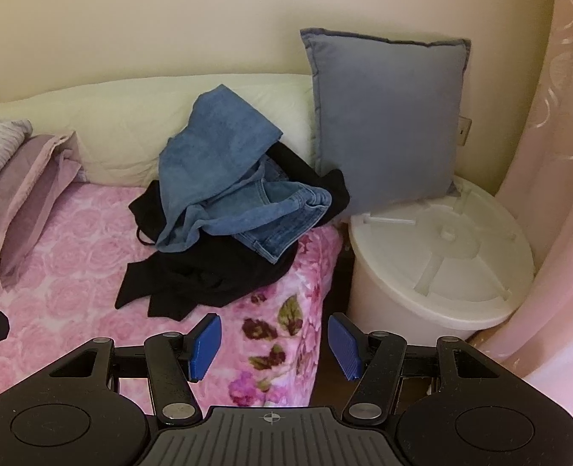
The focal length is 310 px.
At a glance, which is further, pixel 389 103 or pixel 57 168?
pixel 57 168

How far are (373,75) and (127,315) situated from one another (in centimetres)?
64.9

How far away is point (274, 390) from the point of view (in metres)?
0.46

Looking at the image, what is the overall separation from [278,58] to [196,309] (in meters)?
0.61

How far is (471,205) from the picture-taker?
74.6 cm

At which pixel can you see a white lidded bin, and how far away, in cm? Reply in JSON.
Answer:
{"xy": [438, 259], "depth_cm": 62.2}

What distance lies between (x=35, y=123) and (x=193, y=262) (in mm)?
758

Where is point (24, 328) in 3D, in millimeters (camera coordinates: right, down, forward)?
(-579, 203, 514)

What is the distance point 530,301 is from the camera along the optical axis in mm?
487

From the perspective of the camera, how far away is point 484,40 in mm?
564

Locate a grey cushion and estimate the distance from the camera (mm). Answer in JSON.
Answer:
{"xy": [387, 119], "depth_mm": 581}

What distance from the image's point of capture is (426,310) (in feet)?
1.75

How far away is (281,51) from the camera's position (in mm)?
706

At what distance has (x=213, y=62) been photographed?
75.0 cm

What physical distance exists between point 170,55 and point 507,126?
3.070 feet

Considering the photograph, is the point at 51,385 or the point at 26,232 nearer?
the point at 51,385

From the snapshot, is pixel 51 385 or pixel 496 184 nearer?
pixel 51 385

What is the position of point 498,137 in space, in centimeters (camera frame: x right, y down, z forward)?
(58.7, -27.2, 72.3)

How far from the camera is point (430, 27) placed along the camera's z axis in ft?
1.93

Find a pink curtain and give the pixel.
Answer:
(561, 162)
